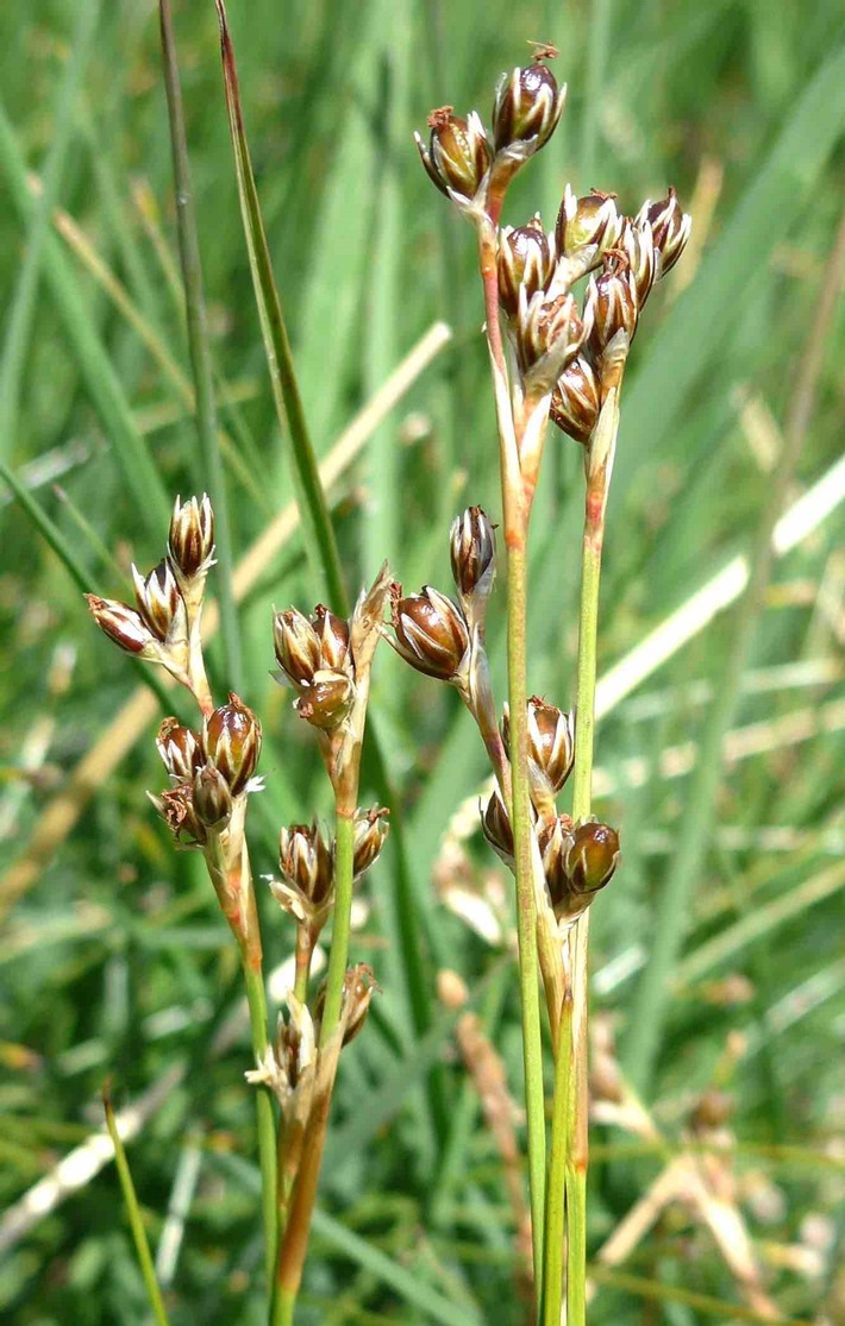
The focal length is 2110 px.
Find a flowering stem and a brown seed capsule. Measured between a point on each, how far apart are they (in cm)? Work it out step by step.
Flowering stem: at (519, 736), depth ≈ 7.8 cm
Brown seed capsule: at (545, 748), depth ≈ 8.5 cm
Difference across the image ≈ 0.2 cm
Depth difference = 8.5 - 7.8 = 0.7 cm
Straight-line distance = sqrt(difference across the image^2 + depth difference^2) = sqrt(0.2^2 + 0.7^2) = 0.7 cm
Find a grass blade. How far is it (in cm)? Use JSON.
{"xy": [201, 350], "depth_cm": 10.3}
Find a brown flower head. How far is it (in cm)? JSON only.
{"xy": [232, 741], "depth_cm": 8.4}
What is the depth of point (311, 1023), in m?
0.085
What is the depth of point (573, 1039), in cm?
8.1
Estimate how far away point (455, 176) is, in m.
0.084
